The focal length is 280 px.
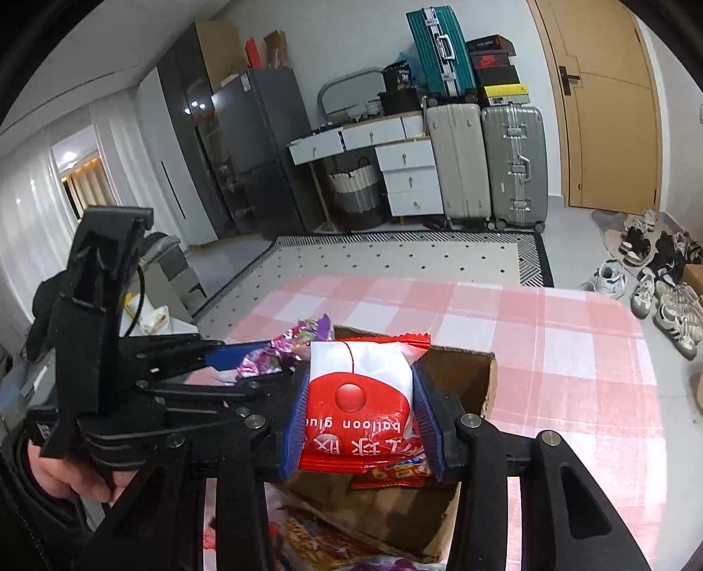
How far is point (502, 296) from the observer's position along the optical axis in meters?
0.425

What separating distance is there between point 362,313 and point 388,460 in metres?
0.397

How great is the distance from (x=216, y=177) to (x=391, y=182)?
6.099 feet

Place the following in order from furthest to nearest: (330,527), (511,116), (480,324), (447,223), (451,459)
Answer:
1. (447,223)
2. (511,116)
3. (480,324)
4. (330,527)
5. (451,459)

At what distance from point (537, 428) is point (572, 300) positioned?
0.255m

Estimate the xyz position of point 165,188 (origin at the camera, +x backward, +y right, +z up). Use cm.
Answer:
(-285.8, -243.0, 130.1)

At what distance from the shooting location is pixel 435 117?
58.53 inches

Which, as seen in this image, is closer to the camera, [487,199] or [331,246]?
[487,199]

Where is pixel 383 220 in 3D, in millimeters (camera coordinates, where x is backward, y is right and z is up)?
(-2237, 263, 540)

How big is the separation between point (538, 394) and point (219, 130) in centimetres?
287.8

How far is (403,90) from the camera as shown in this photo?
4.952ft

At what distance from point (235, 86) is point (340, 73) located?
89.4 centimetres

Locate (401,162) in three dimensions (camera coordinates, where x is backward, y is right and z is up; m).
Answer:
(-1.780, 0.343, 0.866)

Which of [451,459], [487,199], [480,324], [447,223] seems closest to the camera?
[451,459]

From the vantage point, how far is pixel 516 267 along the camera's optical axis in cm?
132.9

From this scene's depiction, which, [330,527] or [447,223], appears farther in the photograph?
[447,223]

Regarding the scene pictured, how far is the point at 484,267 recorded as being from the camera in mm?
1409

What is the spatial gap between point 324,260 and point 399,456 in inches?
75.25

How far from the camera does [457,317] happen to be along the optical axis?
417 millimetres

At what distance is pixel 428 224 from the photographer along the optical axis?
6.539 ft

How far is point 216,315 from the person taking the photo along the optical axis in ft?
5.830

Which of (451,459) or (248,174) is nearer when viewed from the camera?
(451,459)

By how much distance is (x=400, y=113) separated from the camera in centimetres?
162.0
